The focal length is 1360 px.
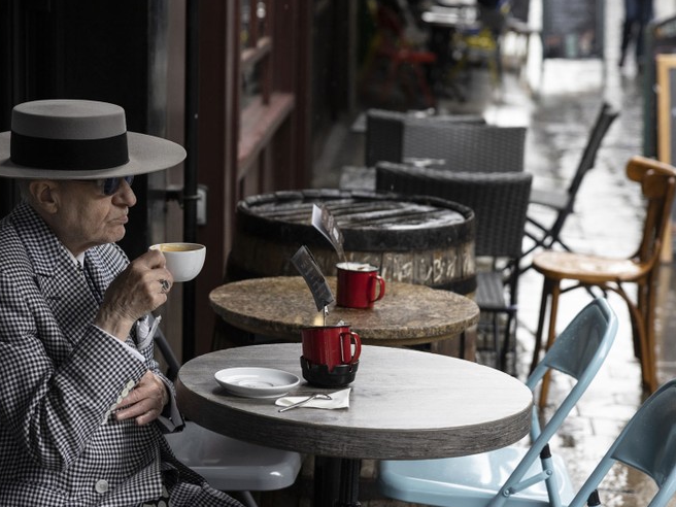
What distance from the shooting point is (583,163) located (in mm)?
6907

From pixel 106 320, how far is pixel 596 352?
1.21 m

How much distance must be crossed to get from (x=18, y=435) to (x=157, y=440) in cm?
47

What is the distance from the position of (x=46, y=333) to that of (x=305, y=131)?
253 inches

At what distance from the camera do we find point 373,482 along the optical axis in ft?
12.5

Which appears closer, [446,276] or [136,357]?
[136,357]

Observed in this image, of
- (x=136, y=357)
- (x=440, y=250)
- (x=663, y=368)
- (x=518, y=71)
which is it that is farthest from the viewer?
(x=518, y=71)

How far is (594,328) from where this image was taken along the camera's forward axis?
11.2 ft

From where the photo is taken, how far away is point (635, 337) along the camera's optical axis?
622 centimetres

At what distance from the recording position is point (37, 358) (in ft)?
8.65

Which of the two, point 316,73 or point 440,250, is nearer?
point 440,250

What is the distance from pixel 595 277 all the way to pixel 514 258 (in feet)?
1.17

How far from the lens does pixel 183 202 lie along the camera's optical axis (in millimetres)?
4413

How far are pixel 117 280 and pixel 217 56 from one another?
301 centimetres

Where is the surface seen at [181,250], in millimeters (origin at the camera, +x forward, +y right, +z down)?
(3196, -368, -6)

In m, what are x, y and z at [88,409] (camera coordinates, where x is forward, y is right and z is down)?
(2.62, -0.48, 0.30)

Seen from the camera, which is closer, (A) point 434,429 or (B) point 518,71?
(A) point 434,429

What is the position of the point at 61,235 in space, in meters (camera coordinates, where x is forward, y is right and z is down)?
(2.89, -0.59, -0.04)

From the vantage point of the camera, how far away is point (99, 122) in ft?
9.39

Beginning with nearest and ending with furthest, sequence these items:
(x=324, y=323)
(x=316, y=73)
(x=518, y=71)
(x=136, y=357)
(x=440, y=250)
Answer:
1. (x=136, y=357)
2. (x=324, y=323)
3. (x=440, y=250)
4. (x=316, y=73)
5. (x=518, y=71)

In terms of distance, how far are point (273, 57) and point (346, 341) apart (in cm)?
570

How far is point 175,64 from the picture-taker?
4.58 metres

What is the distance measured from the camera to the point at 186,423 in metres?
3.62
